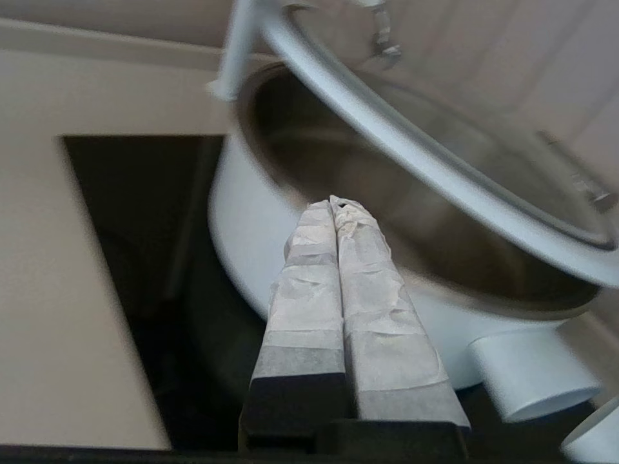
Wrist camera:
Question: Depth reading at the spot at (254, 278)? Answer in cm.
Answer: 29.4

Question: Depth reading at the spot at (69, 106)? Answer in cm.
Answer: 42.2

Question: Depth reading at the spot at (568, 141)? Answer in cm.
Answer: 46.7

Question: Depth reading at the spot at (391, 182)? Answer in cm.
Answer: 47.3

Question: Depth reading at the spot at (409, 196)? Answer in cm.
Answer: 46.4

